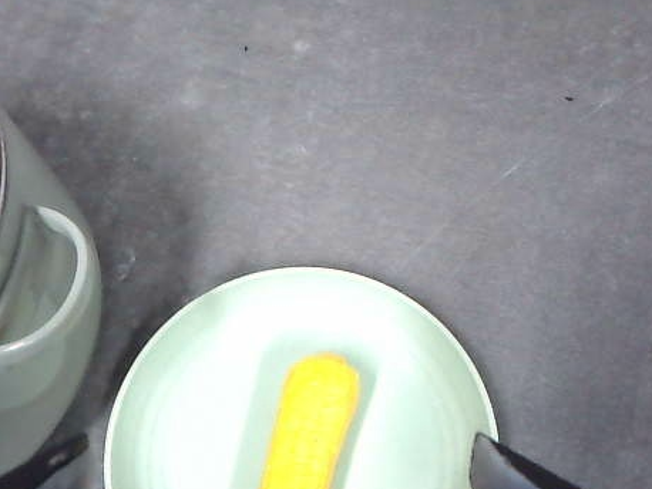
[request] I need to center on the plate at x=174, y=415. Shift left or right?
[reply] left
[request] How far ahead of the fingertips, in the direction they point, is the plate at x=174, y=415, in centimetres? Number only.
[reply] 20.2
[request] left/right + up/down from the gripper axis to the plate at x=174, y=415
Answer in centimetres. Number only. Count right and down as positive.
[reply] -6.0, 10.4
